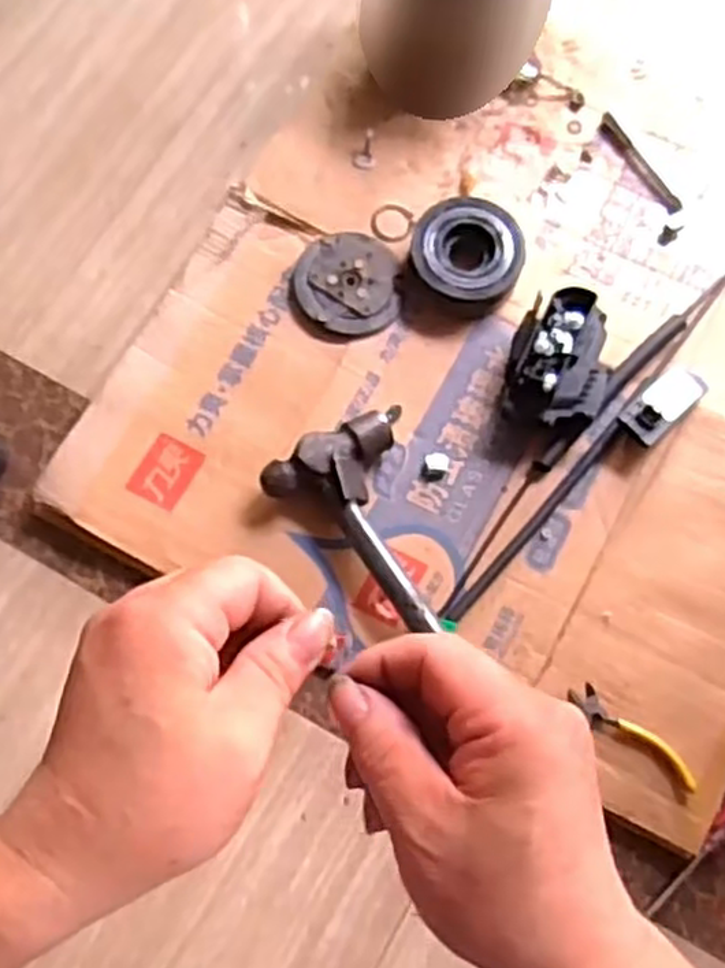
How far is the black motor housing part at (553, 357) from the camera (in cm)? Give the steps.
Edges: (553, 292), (553, 428)
True span across the view ~ 12.1 cm
Apparent span = 428 - 292 = 136 px
Focal length ~ 910 px
Distance = focal length * true span / apparent span = 910 * 12.1 / 136 = 81.0 cm
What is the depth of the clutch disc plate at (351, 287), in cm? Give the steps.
Edges: (287, 287), (398, 287)
True span across the view ~ 10.5 cm
Apparent span = 398 - 287 = 111 px
Distance = focal length * true span / apparent span = 910 * 10.5 / 111 = 86.1 cm
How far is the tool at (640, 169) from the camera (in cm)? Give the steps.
Edges: (601, 117), (679, 212)
True span across the view ~ 12.1 cm
Apparent span = sqrt((679 - 601)**2 + (212 - 117)**2) = 123 px
Distance = focal length * true span / apparent span = 910 * 12.1 / 123 = 89.5 cm
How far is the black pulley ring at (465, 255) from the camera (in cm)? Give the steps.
Edges: (406, 255), (525, 255)
True span across the view ~ 11.0 cm
Apparent span = 525 - 406 = 119 px
Distance = focal length * true span / apparent span = 910 * 11.0 / 119 = 84.1 cm
